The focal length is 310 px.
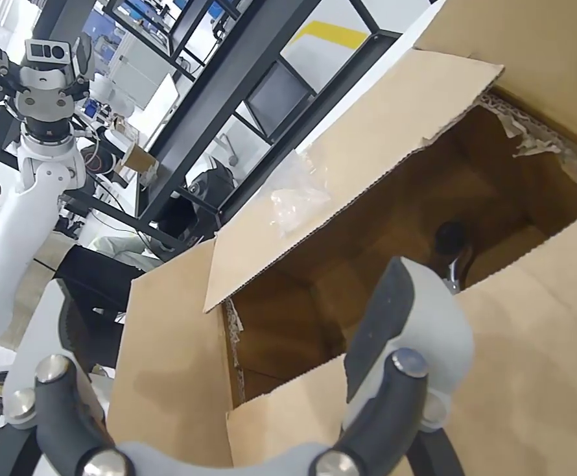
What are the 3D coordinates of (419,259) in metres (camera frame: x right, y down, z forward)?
(0.134, 0.024, 0.342)

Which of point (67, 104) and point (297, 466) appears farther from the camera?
point (67, 104)

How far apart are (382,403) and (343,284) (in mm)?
320

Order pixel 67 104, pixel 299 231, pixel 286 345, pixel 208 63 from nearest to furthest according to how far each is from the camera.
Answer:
pixel 299 231
pixel 286 345
pixel 67 104
pixel 208 63

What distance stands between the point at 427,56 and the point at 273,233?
6.41 inches

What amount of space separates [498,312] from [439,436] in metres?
0.079

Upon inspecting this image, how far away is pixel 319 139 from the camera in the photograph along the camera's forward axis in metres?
0.275

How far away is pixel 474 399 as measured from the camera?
131 millimetres

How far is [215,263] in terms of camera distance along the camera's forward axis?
290mm

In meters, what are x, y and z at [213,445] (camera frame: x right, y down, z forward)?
(-0.048, 0.137, 0.196)

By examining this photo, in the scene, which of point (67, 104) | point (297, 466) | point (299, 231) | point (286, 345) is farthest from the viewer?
point (67, 104)

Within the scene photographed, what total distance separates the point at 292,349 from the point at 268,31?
63.6 centimetres

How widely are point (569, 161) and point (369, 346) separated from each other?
144 mm

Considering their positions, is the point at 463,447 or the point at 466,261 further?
the point at 466,261

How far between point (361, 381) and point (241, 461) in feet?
0.488

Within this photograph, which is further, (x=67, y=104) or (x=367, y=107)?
(x=67, y=104)

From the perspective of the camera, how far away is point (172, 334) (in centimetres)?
26.5

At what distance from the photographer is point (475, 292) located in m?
0.148

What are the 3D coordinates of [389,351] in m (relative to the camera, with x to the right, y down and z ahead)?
(0.024, 0.028, 0.080)

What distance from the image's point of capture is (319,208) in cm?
21.9

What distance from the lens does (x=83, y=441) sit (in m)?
0.056

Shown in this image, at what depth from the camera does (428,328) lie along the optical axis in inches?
3.21

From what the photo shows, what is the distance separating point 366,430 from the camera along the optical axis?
6.6 centimetres
